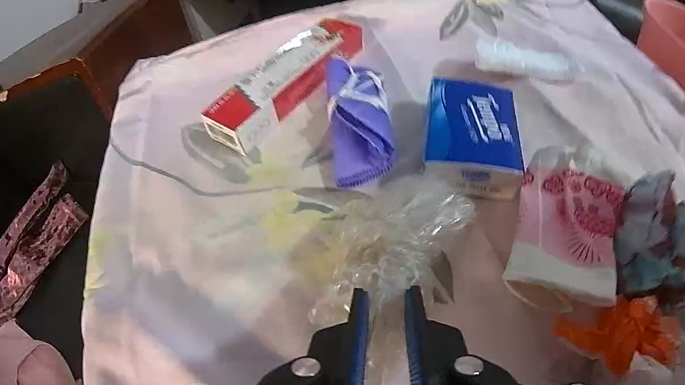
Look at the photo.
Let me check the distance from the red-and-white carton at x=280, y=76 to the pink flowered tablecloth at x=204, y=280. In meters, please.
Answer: 0.144 m
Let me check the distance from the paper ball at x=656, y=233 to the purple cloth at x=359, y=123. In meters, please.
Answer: 0.169 m
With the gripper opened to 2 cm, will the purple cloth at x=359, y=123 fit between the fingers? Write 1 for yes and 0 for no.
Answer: 0
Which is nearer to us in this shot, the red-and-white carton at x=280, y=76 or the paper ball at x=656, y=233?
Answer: The paper ball
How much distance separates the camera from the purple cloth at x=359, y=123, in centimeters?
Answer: 20.0 cm
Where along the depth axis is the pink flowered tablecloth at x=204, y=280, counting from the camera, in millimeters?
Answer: 173 mm
